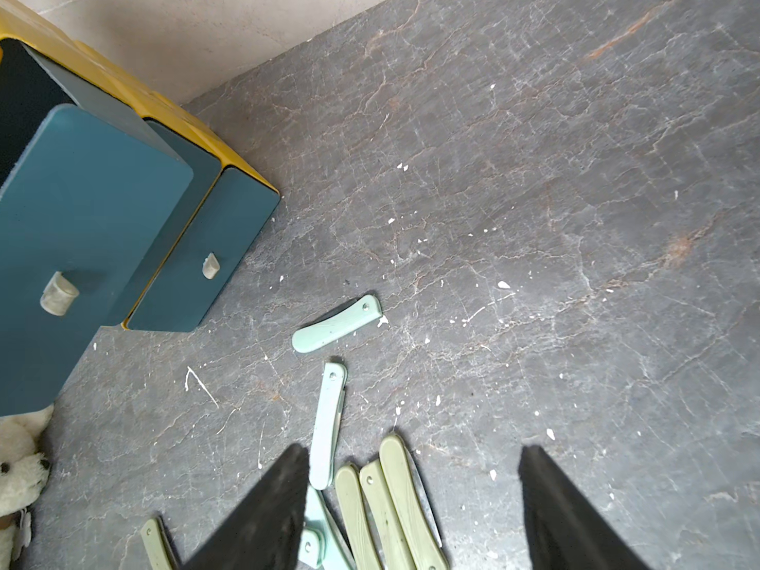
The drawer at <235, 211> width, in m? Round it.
Roughly 0.06 m.

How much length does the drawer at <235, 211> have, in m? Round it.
Roughly 0.18 m.

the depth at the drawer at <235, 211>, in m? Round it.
Roughly 0.36 m.

